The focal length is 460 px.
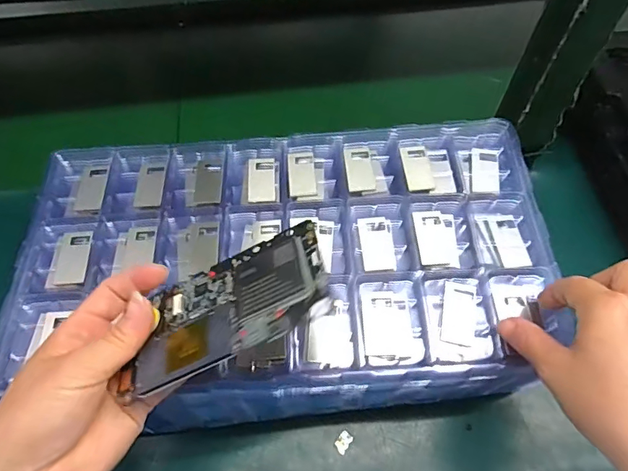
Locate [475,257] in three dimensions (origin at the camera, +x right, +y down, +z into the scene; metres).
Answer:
(0.119, 0.016, 0.336)

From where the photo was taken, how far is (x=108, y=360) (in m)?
0.233

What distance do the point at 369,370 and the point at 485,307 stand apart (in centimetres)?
9.4

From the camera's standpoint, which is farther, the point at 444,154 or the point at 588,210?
the point at 588,210

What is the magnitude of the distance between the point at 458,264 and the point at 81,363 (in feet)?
0.819

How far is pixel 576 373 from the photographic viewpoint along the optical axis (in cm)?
23.6

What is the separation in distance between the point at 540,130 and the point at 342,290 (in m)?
0.274

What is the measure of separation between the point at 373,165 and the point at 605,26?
0.693ft

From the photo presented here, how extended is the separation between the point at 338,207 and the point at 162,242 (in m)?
0.136

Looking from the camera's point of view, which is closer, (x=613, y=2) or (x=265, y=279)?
(x=265, y=279)

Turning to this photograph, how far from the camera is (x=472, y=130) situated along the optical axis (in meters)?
0.387

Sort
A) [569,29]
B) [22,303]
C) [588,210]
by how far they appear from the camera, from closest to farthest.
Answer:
[22,303] < [569,29] < [588,210]

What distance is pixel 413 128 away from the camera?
38.7 cm

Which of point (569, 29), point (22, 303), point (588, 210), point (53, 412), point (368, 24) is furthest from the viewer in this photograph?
point (368, 24)

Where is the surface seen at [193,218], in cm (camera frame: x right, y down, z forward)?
(-9.4, -1.3, 35.4)

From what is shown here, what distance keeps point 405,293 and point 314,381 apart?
0.088 m

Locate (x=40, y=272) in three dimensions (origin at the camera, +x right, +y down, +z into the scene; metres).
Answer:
(-0.200, 0.027, 0.333)

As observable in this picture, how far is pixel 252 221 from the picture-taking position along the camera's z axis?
0.350m

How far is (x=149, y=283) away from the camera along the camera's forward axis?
270 millimetres

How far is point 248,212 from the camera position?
13.96 inches

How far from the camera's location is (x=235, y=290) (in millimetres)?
249

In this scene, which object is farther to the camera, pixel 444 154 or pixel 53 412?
pixel 444 154

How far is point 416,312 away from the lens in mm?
315
